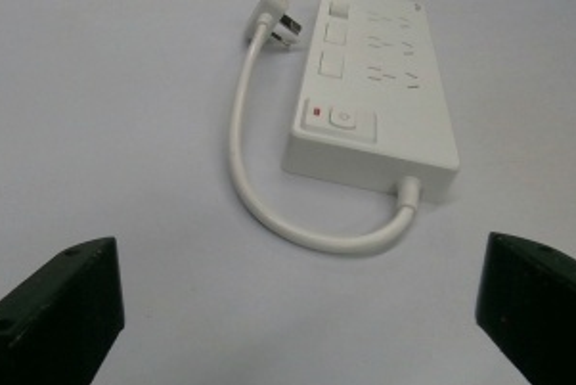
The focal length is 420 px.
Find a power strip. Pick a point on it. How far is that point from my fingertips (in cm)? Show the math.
Where the fingertips would meet: pixel (292, 257), depth ≈ 11.4 cm
Power strip: pixel (374, 133), depth ≈ 20.9 cm
Ahead = object depth − fingertip depth = 20.9 − 11.4 = 9.5 cm
Right of the fingertips ≈ 4.9 cm
Down from the fingertips ≈ -5.6 cm
Total distance = √(ahead² + right² + down²) = √(9.5² + 4.9² + (-5.6)²) = 12.1 cm
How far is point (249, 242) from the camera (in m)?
0.187
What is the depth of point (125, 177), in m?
0.205
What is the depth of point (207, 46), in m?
0.301
